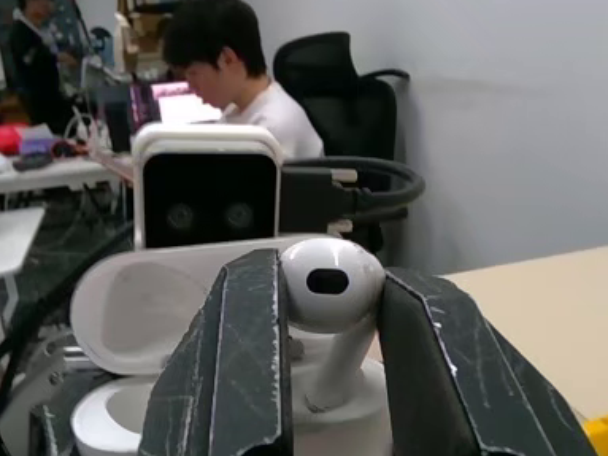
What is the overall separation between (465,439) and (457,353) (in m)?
0.011

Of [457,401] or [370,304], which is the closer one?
[457,401]

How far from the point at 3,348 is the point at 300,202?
14.4 centimetres

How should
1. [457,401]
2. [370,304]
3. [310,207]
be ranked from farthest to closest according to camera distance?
[310,207] → [370,304] → [457,401]

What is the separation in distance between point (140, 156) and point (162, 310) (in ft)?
0.146

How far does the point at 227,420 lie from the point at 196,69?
4.435ft

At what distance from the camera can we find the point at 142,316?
0.171 meters

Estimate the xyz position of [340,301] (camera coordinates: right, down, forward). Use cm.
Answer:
(0.5, 1.1, 9.4)

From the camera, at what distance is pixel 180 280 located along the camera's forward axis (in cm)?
17.4

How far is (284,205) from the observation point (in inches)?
7.98

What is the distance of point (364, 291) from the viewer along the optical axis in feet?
0.310

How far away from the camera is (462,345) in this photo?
0.233 feet

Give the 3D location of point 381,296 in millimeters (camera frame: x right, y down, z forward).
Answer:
(12, 11, 97)

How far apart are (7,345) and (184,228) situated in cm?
12.2

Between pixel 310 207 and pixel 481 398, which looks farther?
pixel 310 207

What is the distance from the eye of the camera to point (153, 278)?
0.173m

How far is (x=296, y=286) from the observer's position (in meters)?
0.094

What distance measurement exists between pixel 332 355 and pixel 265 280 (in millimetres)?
29

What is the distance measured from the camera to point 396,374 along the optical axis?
86mm

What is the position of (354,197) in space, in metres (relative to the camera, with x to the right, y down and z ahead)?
(0.017, -0.010, 0.216)

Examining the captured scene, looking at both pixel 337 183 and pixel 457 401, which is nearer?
pixel 457 401

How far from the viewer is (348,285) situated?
94mm

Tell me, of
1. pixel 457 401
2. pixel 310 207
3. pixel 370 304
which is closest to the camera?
pixel 457 401
